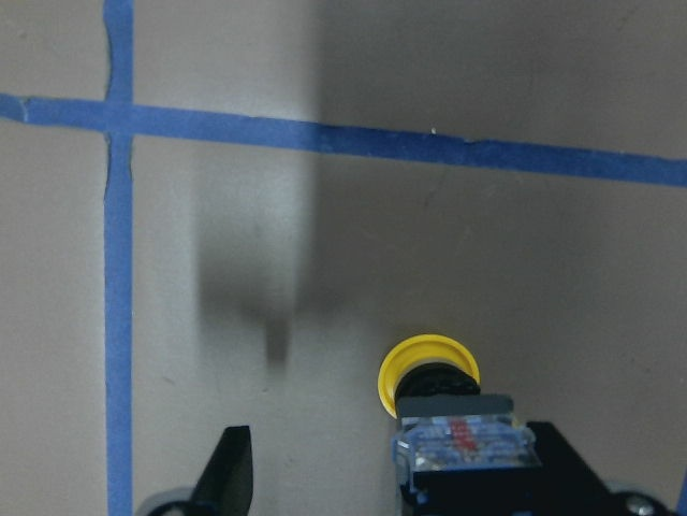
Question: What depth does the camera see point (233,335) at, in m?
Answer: 0.191 m

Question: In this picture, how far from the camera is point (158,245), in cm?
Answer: 18.2 cm

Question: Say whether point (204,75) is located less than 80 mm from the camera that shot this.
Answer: no

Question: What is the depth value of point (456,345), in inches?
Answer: 7.6 in

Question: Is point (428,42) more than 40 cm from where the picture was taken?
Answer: no

